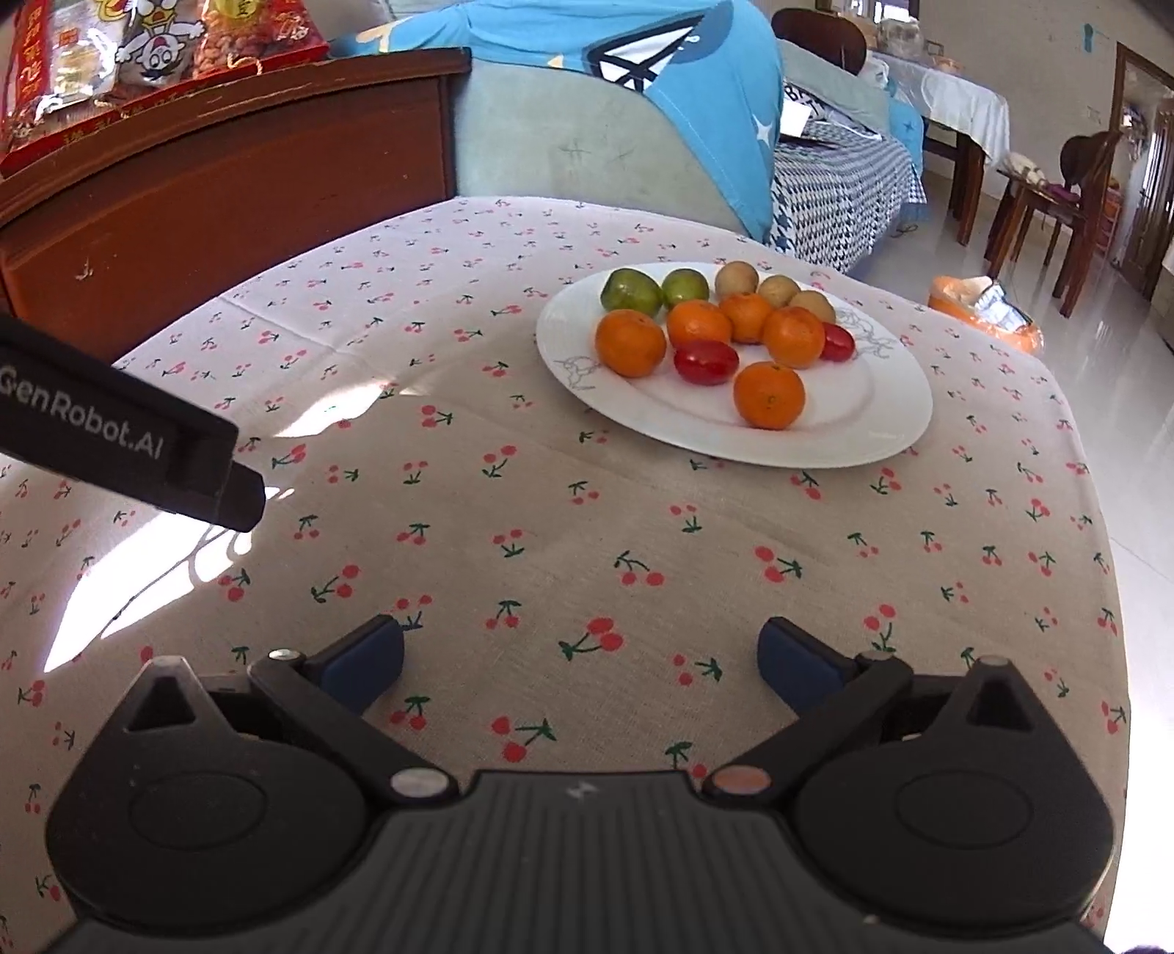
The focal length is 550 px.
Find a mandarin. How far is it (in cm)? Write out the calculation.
Pixel: (629, 343)
Endpoints: (599, 323), (659, 363)
Size in the image = √((659 − 599)² + (363 − 323)²) = 72 px
Actual size ≈ 3.2 cm
Distance from the camera = focal length × actual size / size in the image = 550 × 3.2 / 72 = 24.4 cm
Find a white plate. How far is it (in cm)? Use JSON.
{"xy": [870, 405], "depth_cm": 22.9}
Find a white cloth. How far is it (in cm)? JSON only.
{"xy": [960, 104], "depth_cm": 137.0}
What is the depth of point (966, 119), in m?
1.394
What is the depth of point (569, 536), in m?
0.182
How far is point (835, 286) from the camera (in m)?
0.352
